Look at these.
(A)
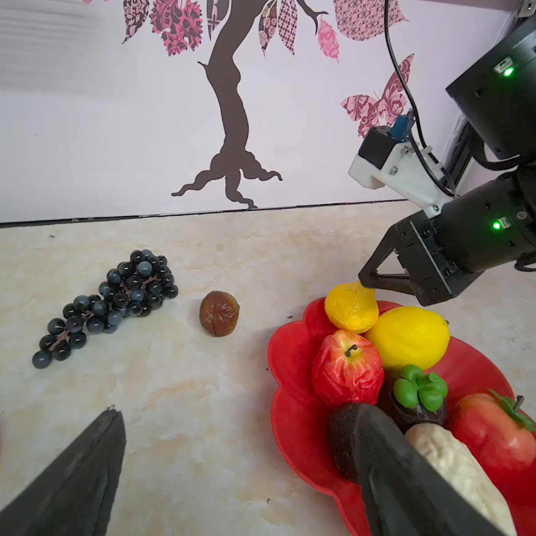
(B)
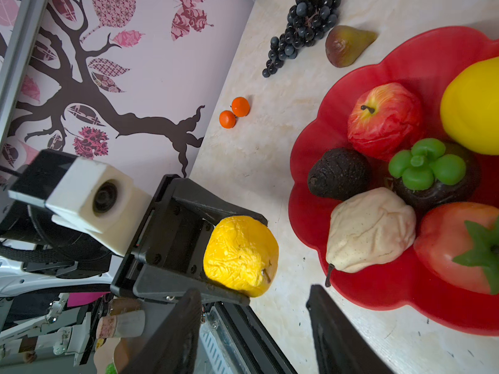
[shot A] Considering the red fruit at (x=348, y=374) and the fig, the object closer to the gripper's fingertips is the red fruit.
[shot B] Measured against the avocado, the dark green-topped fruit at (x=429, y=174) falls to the right in the image.
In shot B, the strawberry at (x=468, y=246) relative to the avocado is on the right.
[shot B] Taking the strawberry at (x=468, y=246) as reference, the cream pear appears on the left side in the photo.
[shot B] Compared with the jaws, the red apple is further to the right in the image.
